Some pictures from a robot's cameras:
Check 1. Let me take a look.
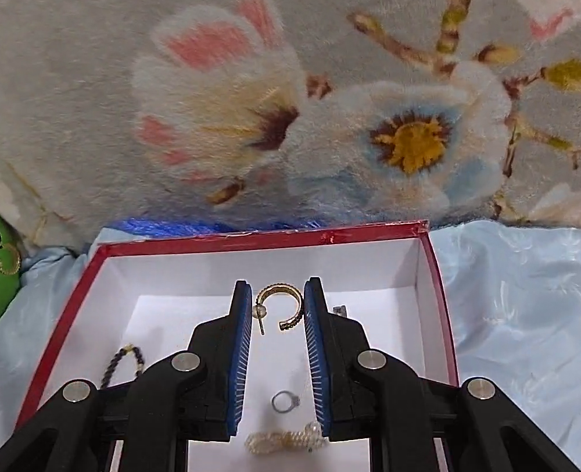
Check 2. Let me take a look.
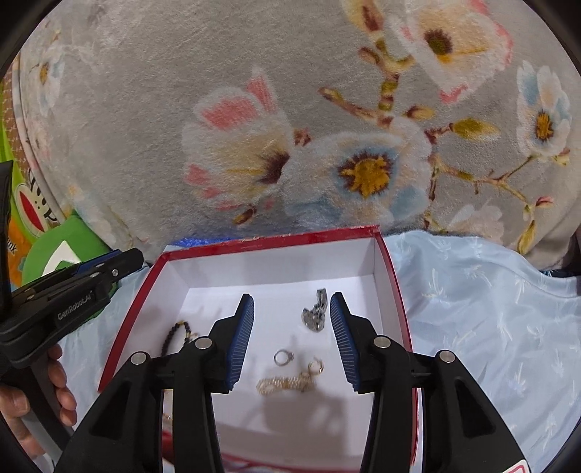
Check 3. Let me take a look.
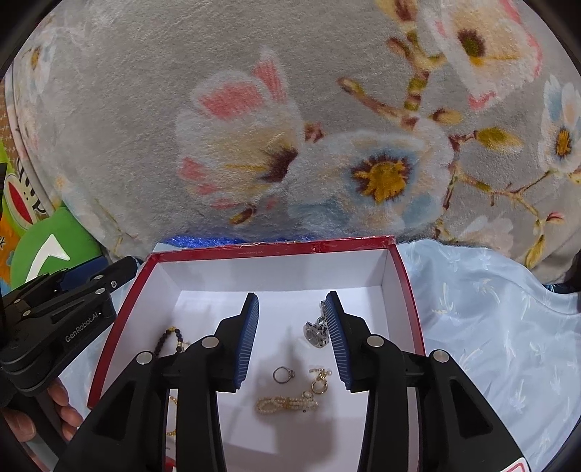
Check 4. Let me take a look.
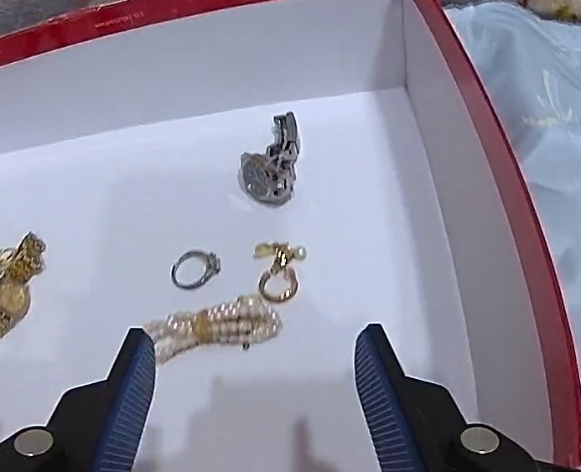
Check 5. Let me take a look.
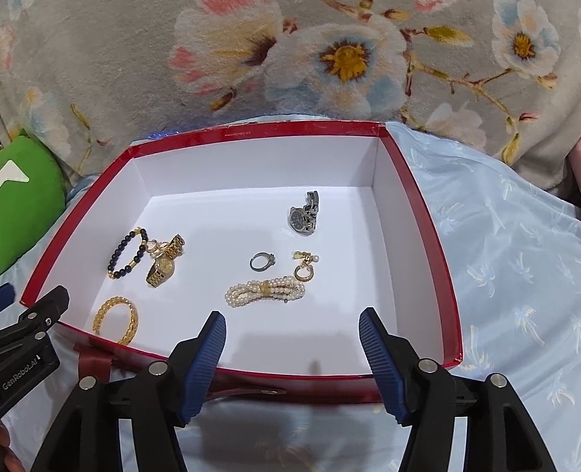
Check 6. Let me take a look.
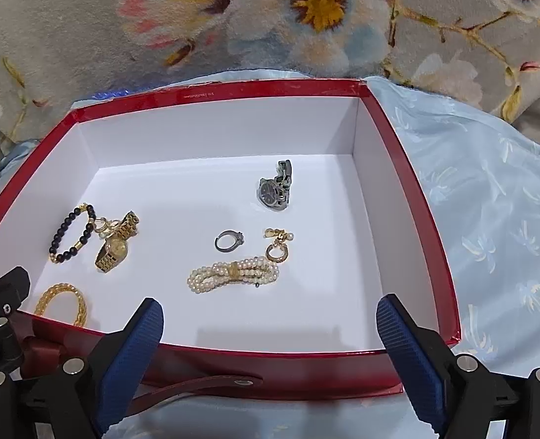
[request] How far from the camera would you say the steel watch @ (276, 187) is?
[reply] 0.284 meters from the camera.
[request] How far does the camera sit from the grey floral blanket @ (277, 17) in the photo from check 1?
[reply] 0.218 meters from the camera.
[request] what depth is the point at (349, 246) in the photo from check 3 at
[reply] Looks like 0.238 meters.
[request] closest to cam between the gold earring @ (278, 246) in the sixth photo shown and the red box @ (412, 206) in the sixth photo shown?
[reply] It's the red box.
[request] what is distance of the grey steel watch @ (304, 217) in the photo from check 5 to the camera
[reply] Approximately 0.277 meters.
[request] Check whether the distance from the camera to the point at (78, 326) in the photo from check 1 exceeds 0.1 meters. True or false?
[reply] True.
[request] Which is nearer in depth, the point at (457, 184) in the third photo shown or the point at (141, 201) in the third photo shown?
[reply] Going with the point at (457, 184) in the third photo shown.
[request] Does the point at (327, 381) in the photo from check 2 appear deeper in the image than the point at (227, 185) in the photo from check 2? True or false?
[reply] False.
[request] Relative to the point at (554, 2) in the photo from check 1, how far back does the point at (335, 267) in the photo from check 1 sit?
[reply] My estimate is 0.161 meters.
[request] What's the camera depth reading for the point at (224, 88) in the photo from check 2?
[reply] The depth is 0.199 meters.
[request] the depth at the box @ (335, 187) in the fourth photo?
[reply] The camera is 0.268 meters from the box @ (335, 187) in the fourth photo.
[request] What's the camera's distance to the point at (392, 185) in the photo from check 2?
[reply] Somewhere near 0.271 meters.
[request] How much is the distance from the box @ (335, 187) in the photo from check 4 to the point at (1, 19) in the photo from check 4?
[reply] It's about 0.293 meters.
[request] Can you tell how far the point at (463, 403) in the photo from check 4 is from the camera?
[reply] Approximately 0.193 meters.
